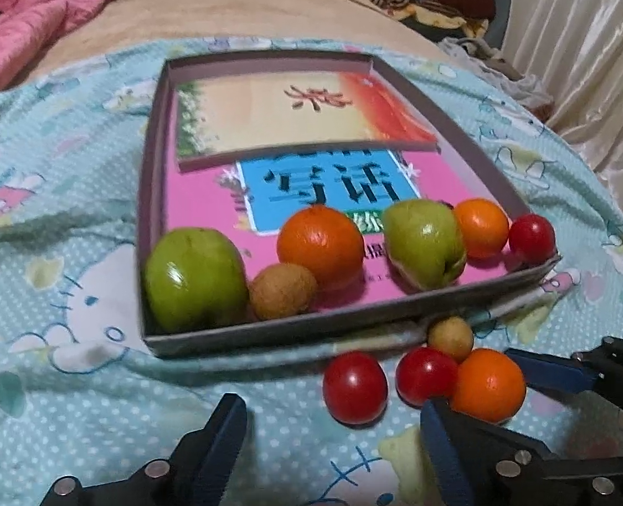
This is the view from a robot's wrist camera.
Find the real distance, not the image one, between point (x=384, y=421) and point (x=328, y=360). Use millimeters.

around 37 mm

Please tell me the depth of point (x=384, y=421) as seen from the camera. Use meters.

around 0.135 m

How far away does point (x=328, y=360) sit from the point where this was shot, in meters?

around 0.145 m

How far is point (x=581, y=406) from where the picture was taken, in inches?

around 5.7 in

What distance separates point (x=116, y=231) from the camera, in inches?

around 6.7 in

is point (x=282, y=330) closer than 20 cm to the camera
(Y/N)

Y

